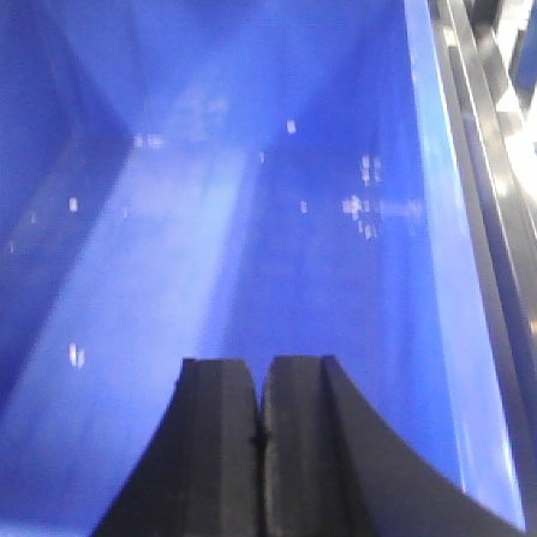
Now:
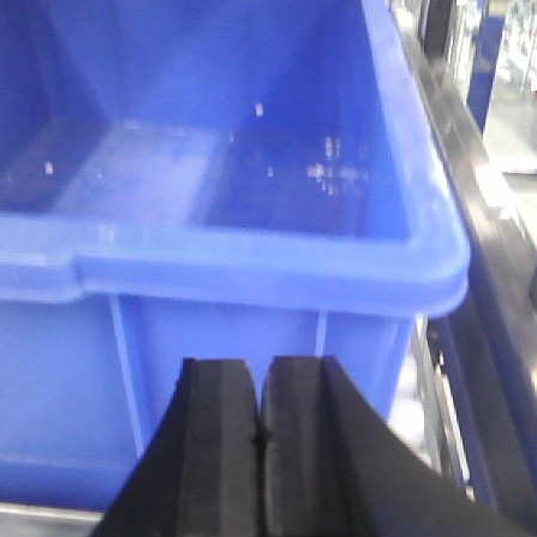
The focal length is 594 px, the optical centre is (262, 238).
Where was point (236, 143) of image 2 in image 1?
[266, 166]
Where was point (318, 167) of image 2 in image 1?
[355, 200]
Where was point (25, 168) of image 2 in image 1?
[49, 204]
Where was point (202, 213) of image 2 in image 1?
[233, 266]
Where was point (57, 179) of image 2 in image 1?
[82, 219]
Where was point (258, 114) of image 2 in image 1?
[290, 131]
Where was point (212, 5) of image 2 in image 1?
[240, 21]
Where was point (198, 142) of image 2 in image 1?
[227, 164]
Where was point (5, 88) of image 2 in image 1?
[23, 123]
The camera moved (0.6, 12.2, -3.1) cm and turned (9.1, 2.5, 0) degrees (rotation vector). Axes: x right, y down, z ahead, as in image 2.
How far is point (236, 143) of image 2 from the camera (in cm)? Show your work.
Same point in image 1: (266, 166)
Lens distortion: small
With the camera's turn undone = (266, 166) rotated by (-9.1, -2.5, 0) degrees = (240, 261)
Shift in y = 261 - 143 = 118 px
Pixels from centre = 261 - 238 = 23 px
Depth = (focal length * move down - pixels from centre * move ahead) / shift = (594 * 12.2 - 23 * (-3.1)) / 118 = (7246.8 - (-71.3)) / 118 = 7318.1 / 118 = 62.0 cm
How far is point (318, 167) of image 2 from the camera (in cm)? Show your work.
Same point in image 1: (355, 200)
Lens distortion: small
With the camera's turn undone = (355, 200) rotated by (-9.1, -2.5, 0) degrees = (329, 295)
Shift in y = 295 - 167 = 128 px
Pixels from centre = 295 - 238 = 57 px
Depth = (focal length * move down - pixels from centre * move ahead) / shift = (594 * 12.2 - 57 * (-3.1)) / 128 = (7246.8 - (-176.7)) / 128 = 7423.5 / 128 = 58.0 cm
